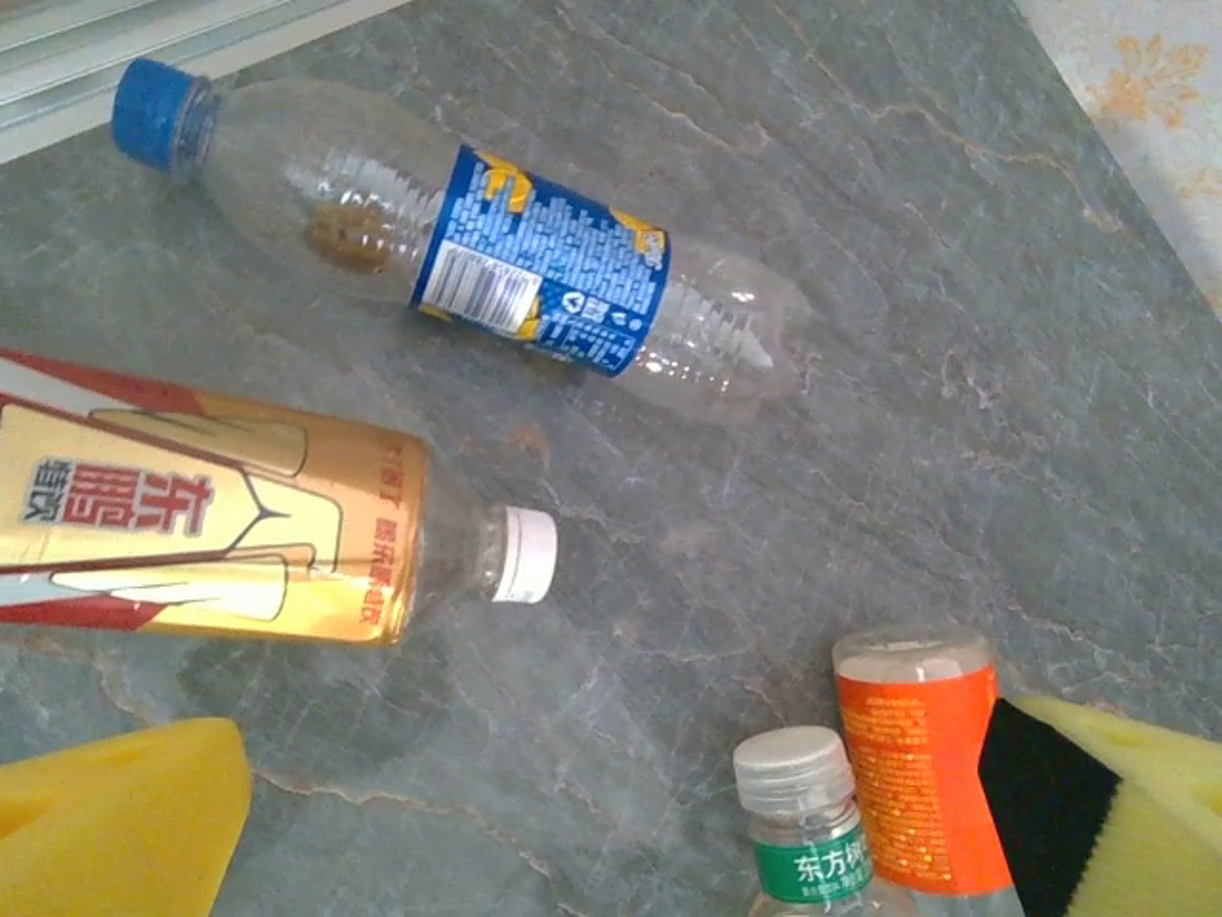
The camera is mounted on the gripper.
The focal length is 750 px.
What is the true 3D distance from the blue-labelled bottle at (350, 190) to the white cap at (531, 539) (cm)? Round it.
12 centimeters
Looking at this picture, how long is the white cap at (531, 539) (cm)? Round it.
3 centimeters
